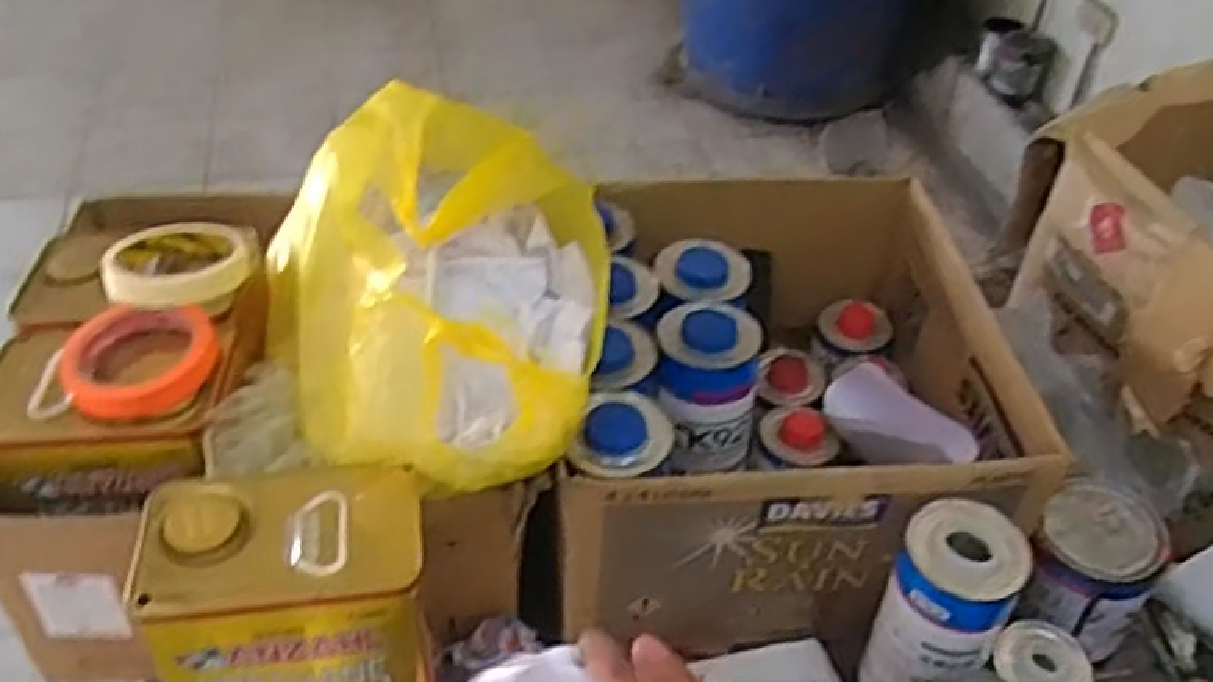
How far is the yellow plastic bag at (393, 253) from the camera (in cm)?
76.3
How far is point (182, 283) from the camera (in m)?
0.79
